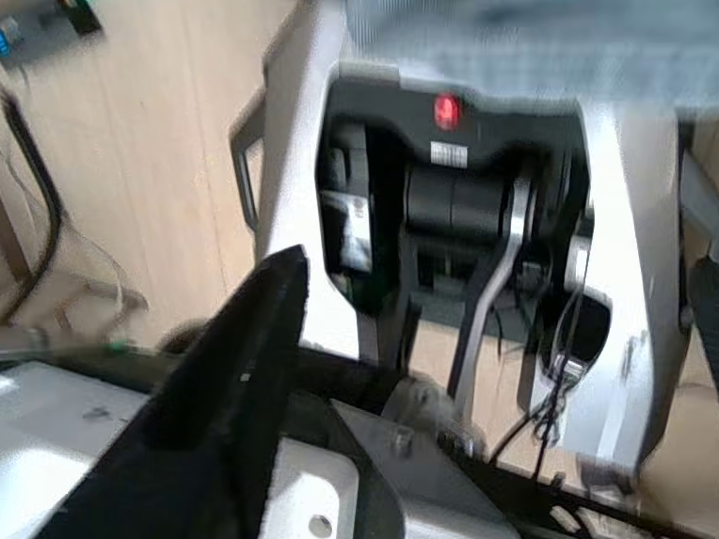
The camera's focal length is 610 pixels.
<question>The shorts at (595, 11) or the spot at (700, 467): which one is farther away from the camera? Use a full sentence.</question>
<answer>Of the pair the shorts at (595, 11) and the spot at (700, 467), the one farther out is the spot at (700, 467).</answer>
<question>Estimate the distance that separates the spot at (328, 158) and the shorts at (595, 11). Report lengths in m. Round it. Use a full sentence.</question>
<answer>The Euclidean distance from the spot at (328, 158) to the shorts at (595, 11) measures 0.57 m.</answer>
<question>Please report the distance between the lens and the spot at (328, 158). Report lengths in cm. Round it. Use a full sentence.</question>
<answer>The distance between the lens and the spot at (328, 158) is 76 cm.</answer>
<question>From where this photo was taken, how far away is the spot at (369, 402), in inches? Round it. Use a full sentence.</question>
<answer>Seen from the camera, the spot at (369, 402) lies at a depth of 14 in.</answer>
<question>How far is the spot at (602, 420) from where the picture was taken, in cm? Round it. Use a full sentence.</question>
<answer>From the lens, the spot at (602, 420) is about 87 cm away.</answer>
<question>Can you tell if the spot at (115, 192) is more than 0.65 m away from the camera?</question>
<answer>Yes</answer>
